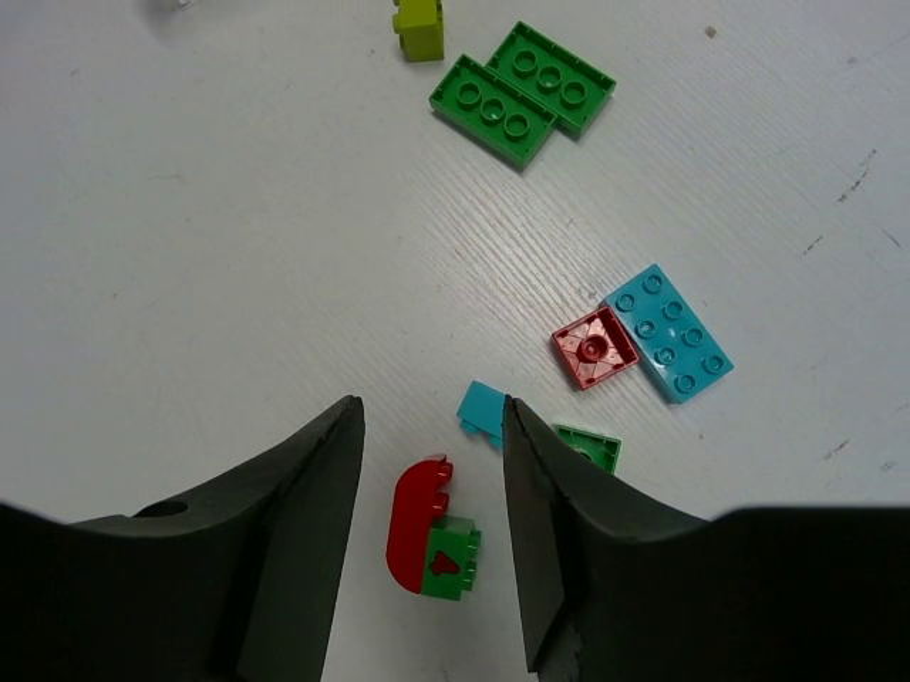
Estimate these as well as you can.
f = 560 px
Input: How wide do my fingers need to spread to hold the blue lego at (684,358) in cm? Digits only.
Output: 3.2
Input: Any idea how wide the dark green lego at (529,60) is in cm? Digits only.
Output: 2.9
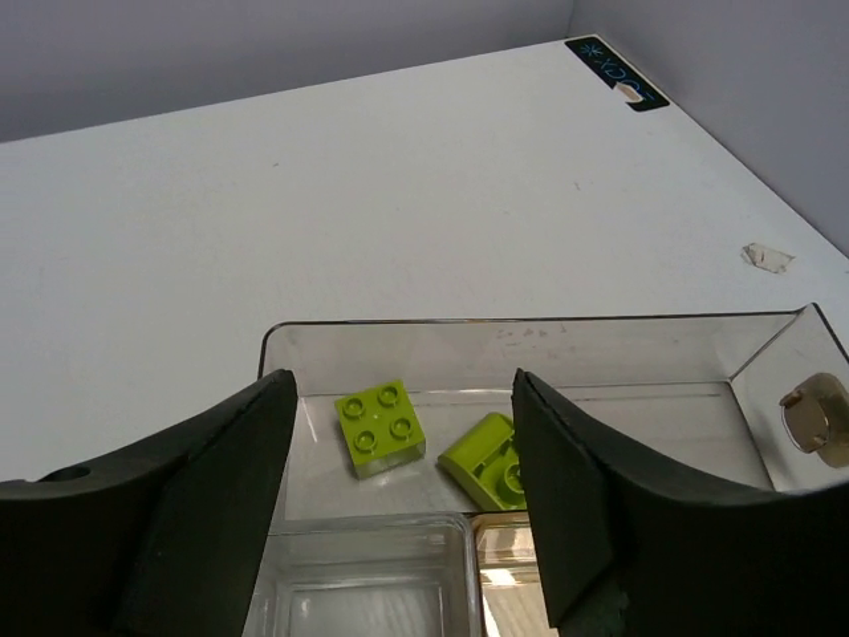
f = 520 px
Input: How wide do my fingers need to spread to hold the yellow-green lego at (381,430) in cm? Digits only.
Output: 3.1
